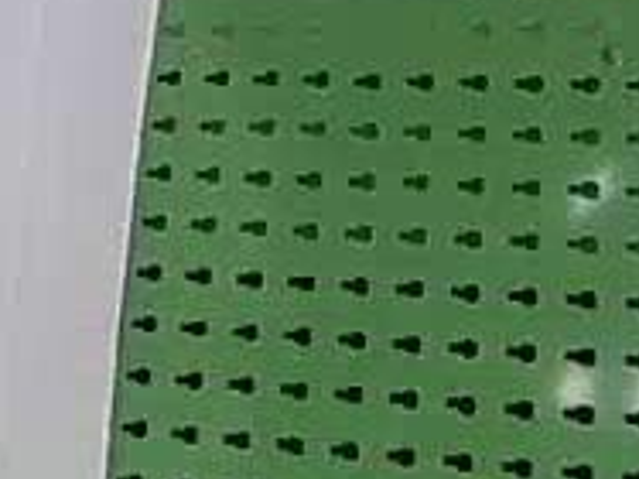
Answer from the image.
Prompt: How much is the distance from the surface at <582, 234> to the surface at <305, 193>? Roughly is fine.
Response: approximately 257 millimetres

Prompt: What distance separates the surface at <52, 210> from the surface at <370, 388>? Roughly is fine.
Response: approximately 323 millimetres

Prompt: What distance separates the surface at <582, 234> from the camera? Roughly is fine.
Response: approximately 695 millimetres

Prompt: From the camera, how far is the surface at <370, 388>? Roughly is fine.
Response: approximately 683 millimetres

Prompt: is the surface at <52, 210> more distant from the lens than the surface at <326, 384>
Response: nope

